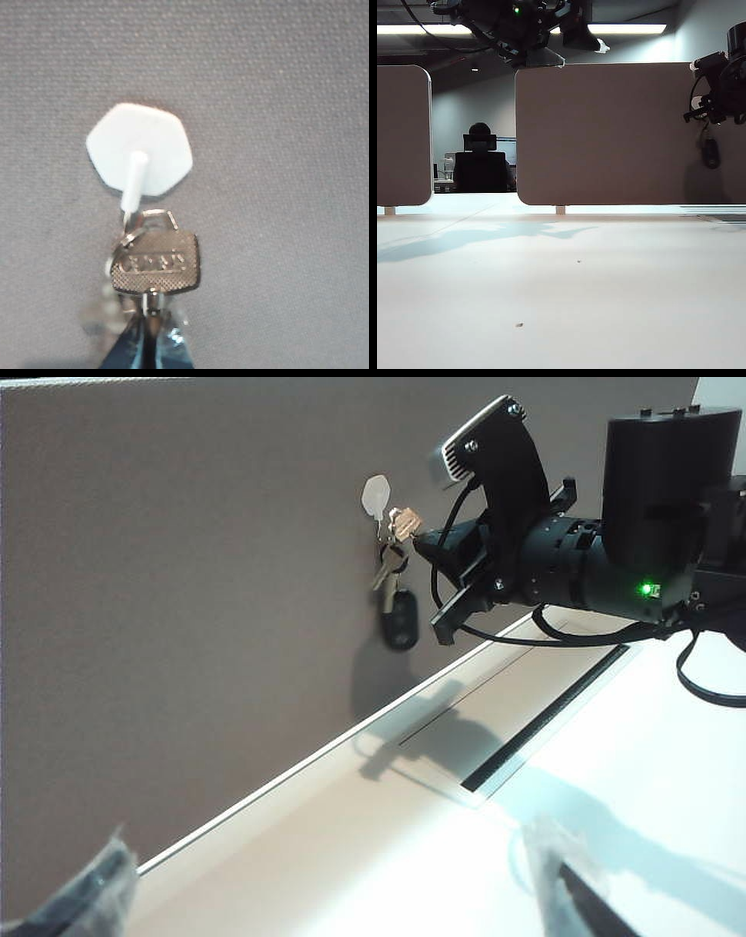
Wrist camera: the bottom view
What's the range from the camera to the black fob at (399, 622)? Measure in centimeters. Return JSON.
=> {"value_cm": 50.5}
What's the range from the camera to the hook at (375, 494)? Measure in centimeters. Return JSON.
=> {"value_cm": 42.4}
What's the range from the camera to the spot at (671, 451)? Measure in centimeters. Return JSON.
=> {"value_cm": 24.8}
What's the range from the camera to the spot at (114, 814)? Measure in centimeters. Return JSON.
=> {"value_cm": 36.5}
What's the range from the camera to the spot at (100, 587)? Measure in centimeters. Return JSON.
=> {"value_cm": 29.4}
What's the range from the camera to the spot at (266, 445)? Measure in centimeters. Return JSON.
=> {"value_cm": 33.6}
